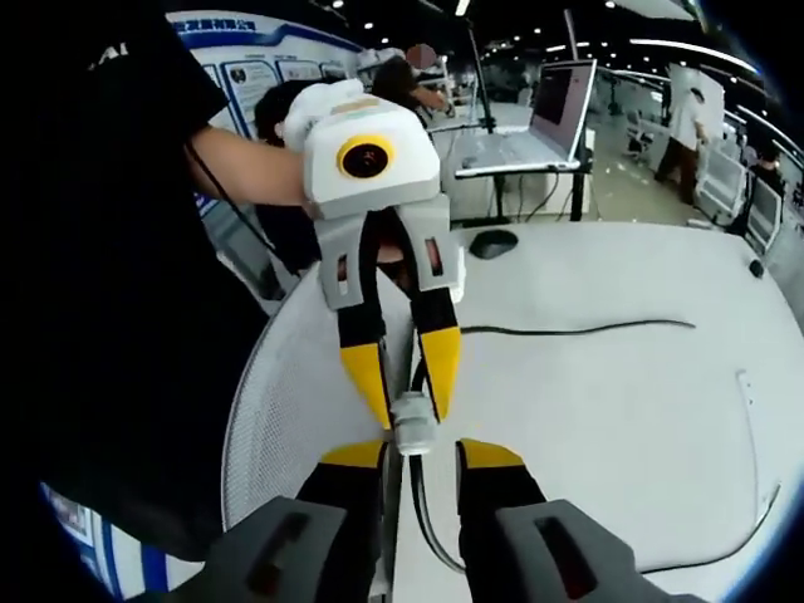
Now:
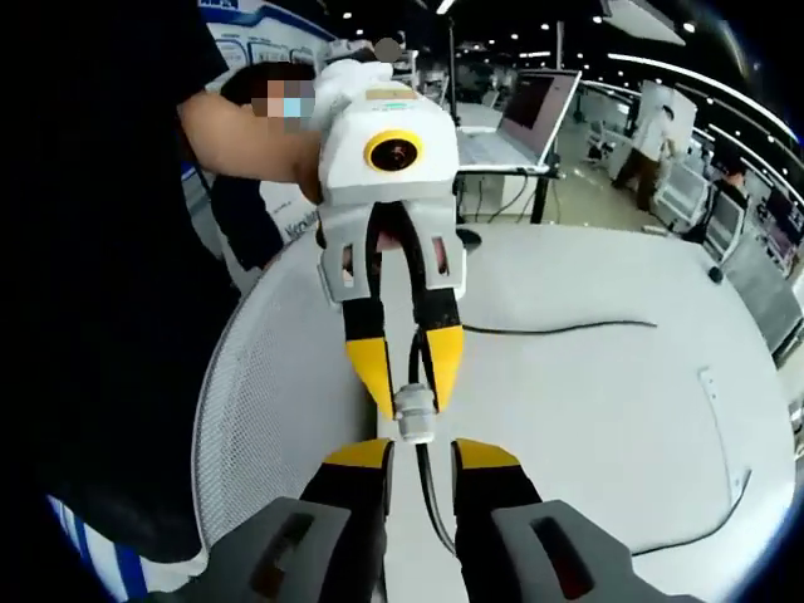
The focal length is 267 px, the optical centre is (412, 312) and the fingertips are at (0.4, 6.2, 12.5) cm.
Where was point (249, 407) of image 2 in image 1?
[280, 413]
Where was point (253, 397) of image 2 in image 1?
[284, 402]
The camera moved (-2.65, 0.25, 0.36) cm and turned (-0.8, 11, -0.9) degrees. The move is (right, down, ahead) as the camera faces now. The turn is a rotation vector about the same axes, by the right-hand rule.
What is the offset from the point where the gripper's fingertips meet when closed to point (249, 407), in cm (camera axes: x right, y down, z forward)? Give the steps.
Same point in image 1: (280, 413)
Lens distortion: too large to triangulate
Depth ≈ 20.5 cm
Right of the camera ≈ -15.3 cm
Down from the camera ≈ 8.9 cm
From the fingertips = (right, down, depth) − fingertips = (-15.3, 8.9, 20.5) − (0.4, 6.2, 12.5) = (-15.7, 2.7, 8.0) cm
Between the fingers? no
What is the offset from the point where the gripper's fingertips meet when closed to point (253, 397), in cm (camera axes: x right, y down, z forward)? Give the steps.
Same point in image 1: (284, 402)
Lens distortion: too large to triangulate
Depth ≈ 21.3 cm
Right of the camera ≈ -15.3 cm
Down from the camera ≈ 8.1 cm
From the fingertips = (right, down, depth) − fingertips = (-15.3, 8.1, 21.3) − (0.4, 6.2, 12.5) = (-15.7, 1.9, 8.8) cm
Between the fingers? no
